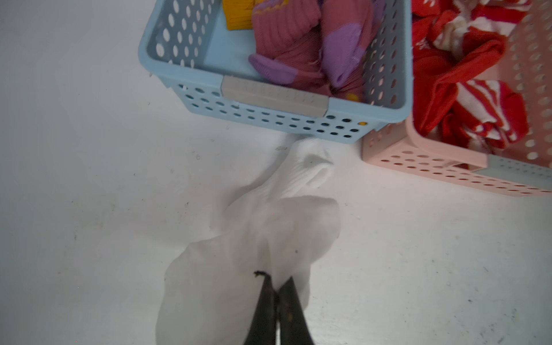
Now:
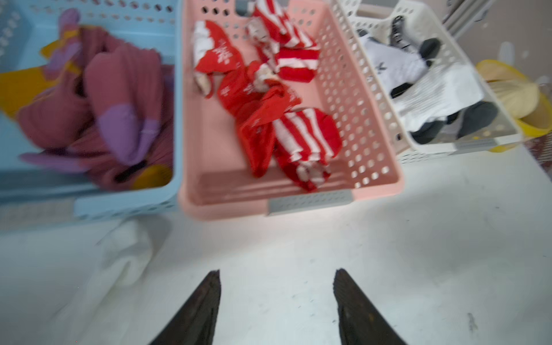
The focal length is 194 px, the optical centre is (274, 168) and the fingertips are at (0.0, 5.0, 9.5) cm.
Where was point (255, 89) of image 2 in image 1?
[430, 45]
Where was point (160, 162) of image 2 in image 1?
[353, 92]
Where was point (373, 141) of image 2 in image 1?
out of view
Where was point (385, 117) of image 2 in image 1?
out of view
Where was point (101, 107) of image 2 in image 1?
[335, 23]
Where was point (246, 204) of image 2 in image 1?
[469, 152]
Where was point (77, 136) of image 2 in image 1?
[285, 50]
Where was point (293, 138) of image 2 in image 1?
[482, 106]
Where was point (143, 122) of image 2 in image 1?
[357, 48]
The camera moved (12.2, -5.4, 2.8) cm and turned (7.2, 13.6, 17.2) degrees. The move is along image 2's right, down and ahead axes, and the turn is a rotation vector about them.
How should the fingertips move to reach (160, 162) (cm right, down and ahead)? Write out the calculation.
Match in image 1: (353, 92)
Lens distortion: small
Corrected for the turn = (353, 92) rotated by (-7.2, -13.6, -17.2) degrees = (282, 110)
Shift in x = 282 - 160 = 122 px
Pixels from centre = 282 - 274 = 8 px
Depth = (focal length · move right - pixels from centre · move ahead) / shift = (194 · 12.2 - 8 · 2.8) / 122 = (2366.8 - 22.4) / 122 = 2344.4 / 122 = 19.2 cm
Right of the camera = (x - centre x) · depth / focal length = (160 - 274) · 19.2 / 194 = -11.3 cm
Down from the camera = (y - centre y) · depth / focal length = (162 - 168) · 19.2 / 194 = -0.6 cm
From the fingertips = (right, down, depth) - fingertips = (-11.3, -0.6, 19.2) - (0.0, 5.0, 9.5) = (-11.3, -5.6, 9.7) cm
Between the fingers? no
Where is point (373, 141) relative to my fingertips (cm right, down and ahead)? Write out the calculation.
Match in image 1: out of view, so can't triangulate
Estimated depth ≈ 22.7 cm
Right of the camera ≈ 11.6 cm
Down from the camera ≈ -3.0 cm
From the fingertips = (right, down, depth) - fingertips = (11.6, -3.0, 22.7) - (0.0, 5.0, 9.5) = (11.6, -8.0, 13.2) cm
Between the fingers? no
